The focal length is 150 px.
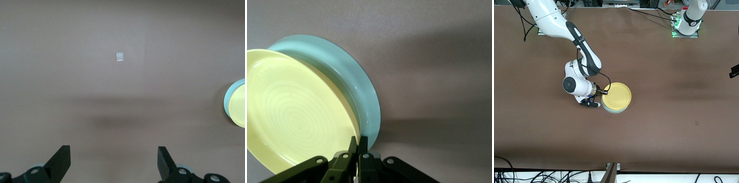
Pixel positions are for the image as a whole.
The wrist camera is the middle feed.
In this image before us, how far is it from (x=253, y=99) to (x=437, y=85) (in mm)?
224

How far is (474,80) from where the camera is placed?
12.9 cm

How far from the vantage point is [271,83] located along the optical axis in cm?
17.4

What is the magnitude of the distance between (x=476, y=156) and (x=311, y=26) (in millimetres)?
223

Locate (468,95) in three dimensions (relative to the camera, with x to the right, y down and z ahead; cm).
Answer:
(9.0, 0.3, 13.5)

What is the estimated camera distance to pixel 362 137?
153mm

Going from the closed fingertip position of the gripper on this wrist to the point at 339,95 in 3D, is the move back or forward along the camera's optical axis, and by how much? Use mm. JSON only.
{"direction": "back", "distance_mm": 24}

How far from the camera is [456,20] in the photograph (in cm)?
11.8

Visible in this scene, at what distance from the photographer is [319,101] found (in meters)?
0.162

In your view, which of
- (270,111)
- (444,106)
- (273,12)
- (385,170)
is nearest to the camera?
(385,170)

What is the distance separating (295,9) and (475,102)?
20.4cm

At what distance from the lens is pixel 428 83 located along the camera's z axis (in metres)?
0.142

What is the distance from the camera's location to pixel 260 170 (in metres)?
0.305

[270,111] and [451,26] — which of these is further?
[270,111]

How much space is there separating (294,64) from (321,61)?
0.027 metres

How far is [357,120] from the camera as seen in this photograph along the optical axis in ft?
0.515

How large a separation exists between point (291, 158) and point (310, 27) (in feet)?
0.604

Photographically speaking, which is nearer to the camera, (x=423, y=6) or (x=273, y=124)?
(x=423, y=6)

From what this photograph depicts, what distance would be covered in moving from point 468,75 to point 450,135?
0.211 ft

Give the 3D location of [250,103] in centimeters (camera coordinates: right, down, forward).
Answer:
(-16.0, 1.5, 19.7)

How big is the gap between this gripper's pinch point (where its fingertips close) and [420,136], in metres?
0.067

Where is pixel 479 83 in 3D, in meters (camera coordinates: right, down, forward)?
(0.096, -0.008, 0.129)

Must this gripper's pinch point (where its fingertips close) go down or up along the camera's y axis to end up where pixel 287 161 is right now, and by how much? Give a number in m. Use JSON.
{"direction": "down", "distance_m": 0.042}

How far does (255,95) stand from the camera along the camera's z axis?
0.189 metres

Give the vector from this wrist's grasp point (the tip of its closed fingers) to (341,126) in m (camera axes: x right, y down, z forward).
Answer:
(-0.022, -0.022, 0.002)

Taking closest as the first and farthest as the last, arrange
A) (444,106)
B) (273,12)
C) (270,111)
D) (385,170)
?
(385,170)
(444,106)
(273,12)
(270,111)

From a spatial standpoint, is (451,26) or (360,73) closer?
(451,26)
